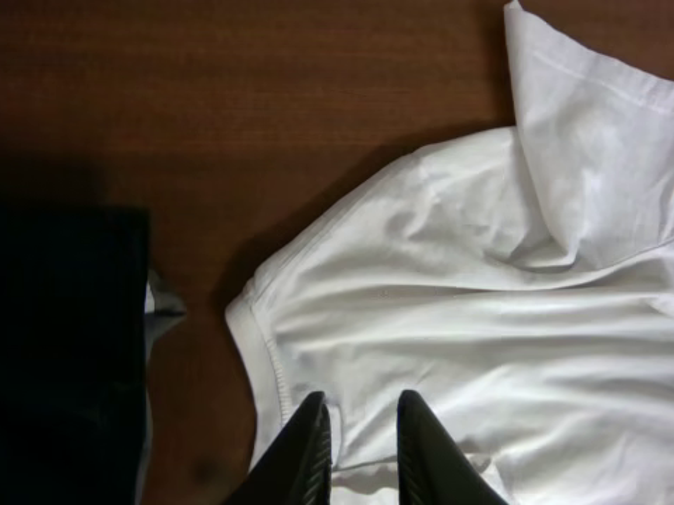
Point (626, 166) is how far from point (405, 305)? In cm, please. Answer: 17.2 cm
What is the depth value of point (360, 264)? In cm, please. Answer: 27.2 cm
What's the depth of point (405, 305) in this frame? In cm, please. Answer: 27.8 cm
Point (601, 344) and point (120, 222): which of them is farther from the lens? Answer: point (601, 344)
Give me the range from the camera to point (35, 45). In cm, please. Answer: 25.9 cm
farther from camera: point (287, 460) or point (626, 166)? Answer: point (626, 166)
